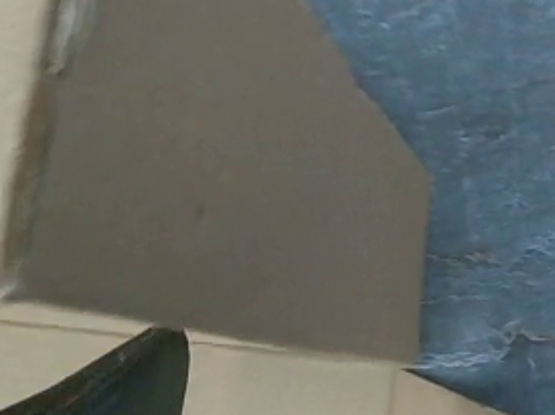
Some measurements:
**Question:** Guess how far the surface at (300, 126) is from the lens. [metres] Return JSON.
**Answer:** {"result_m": 0.148}

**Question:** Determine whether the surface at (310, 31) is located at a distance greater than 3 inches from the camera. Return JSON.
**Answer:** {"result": true}

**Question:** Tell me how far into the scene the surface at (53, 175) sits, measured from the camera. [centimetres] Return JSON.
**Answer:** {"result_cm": 8.9}

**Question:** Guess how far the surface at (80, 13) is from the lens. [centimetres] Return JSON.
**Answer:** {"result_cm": 9.0}

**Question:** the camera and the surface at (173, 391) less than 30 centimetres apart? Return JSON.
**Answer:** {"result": true}

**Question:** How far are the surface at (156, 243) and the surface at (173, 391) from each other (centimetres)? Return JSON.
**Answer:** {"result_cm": 4.6}

